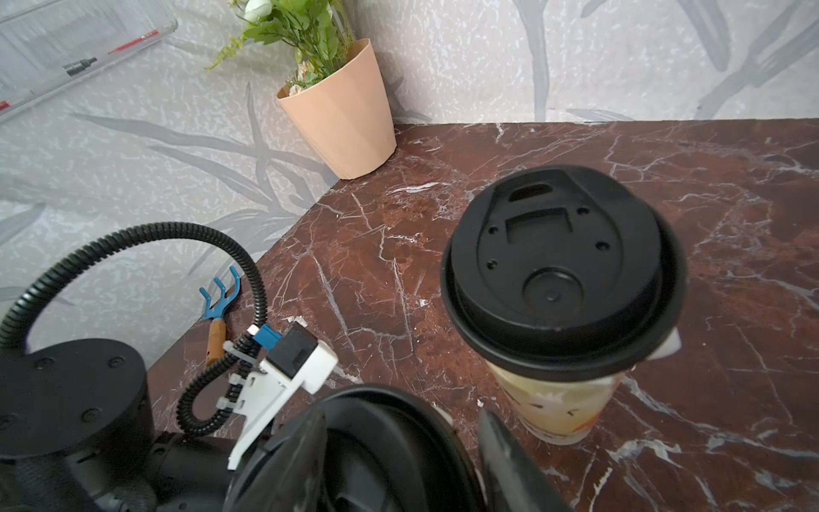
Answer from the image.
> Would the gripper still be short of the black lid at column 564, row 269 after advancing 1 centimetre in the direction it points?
Yes.
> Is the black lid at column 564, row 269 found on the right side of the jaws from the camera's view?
Yes.
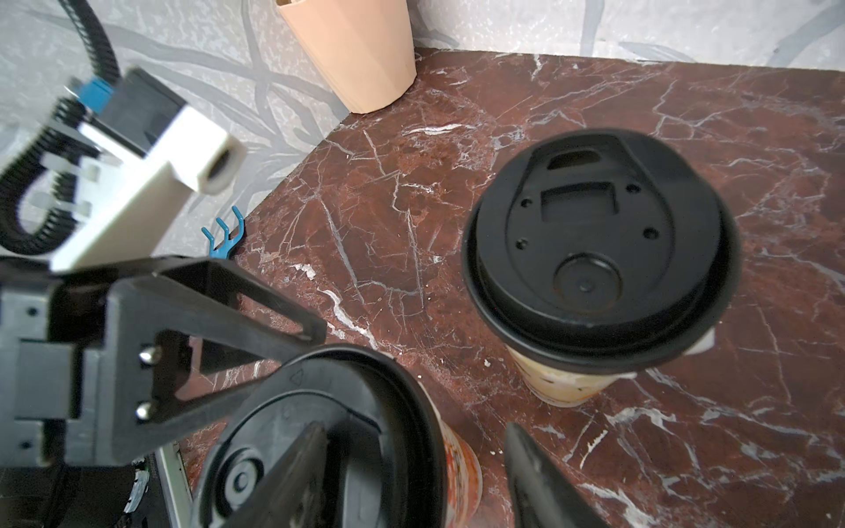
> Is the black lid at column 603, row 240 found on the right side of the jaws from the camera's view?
Yes.
